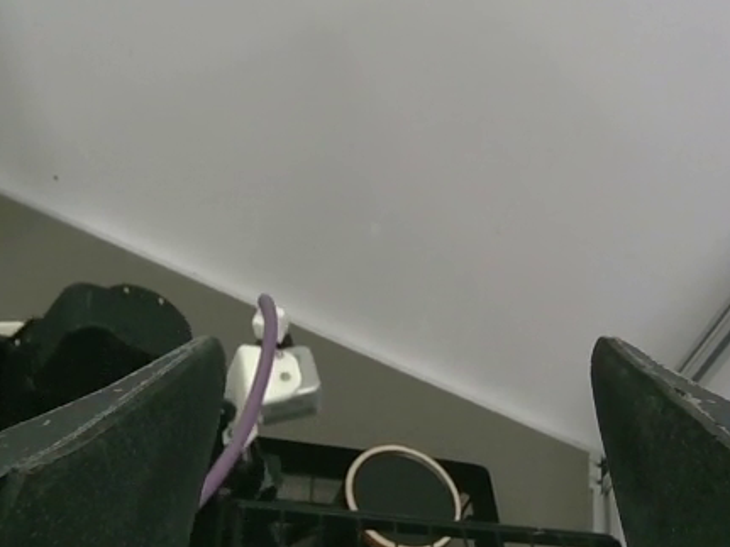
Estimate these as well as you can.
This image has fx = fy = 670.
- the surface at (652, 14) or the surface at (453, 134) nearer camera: the surface at (652, 14)
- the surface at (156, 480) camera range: 0.112 meters
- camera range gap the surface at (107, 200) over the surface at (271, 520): 0.522 meters
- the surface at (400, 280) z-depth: 0.857 meters
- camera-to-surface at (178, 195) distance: 0.889 meters
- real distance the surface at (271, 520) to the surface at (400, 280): 0.484 meters
